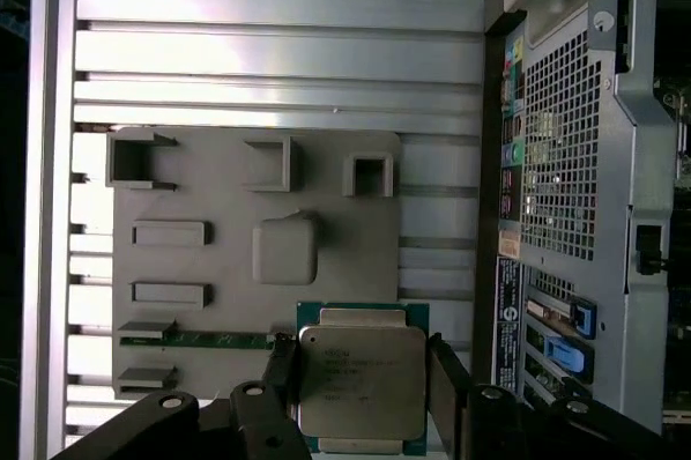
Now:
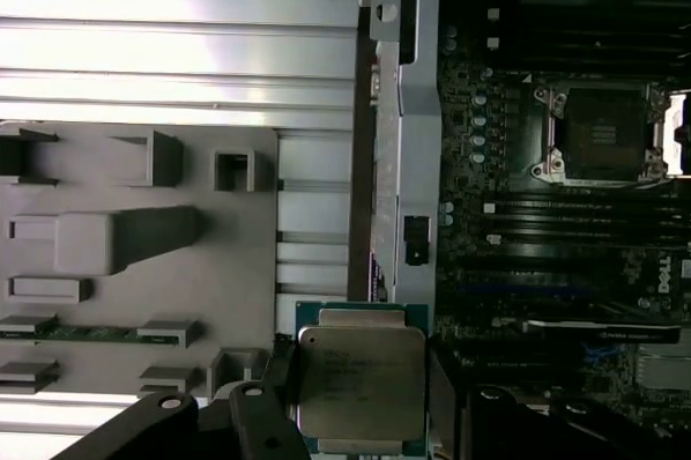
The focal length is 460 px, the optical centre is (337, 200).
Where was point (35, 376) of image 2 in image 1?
[162, 382]
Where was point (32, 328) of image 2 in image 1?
[160, 335]
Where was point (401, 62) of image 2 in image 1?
[617, 72]
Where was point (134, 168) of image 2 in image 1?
[255, 172]
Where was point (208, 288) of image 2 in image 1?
[330, 293]
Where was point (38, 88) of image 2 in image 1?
[155, 92]
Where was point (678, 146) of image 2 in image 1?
out of view
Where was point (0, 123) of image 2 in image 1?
[114, 127]
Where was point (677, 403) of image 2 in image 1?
out of view
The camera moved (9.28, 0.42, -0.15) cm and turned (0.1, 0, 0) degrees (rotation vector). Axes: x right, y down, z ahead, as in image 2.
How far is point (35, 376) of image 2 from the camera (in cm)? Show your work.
Same point in image 1: (162, 382)
Lens distortion: small
Without the rotation = (162, 382) rotated by (-0.1, 0, 0) degrees = (162, 383)
Parallax in x = 162 - 35 = 127 px
Pixels from centre = 162 - 337 = -175 px
Depth = (focal length × move right - pixels from centre × move ahead) / parallax = (460 × 9.28 - (-175) × (-0.15)) / 127 = (4268.8 - 26.25) / 127 = 4242.55 / 127 = 33.4 cm
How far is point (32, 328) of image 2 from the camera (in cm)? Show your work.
Same point in image 1: (160, 335)
Lens distortion: small
Without the rotation = (160, 335) rotated by (-0.1, 0, 0) degrees = (160, 336)
Parallax in x = 160 - 32 = 128 px
Pixels from centre = 160 - 337 = -177 px
Depth = (focal length × move right - pixels from centre × move ahead) / parallax = (460 × 9.28 - (-177) × (-0.15)) / 128 = (4268.8 - 26.55) / 128 = 4242.25 / 128 = 33.1 cm
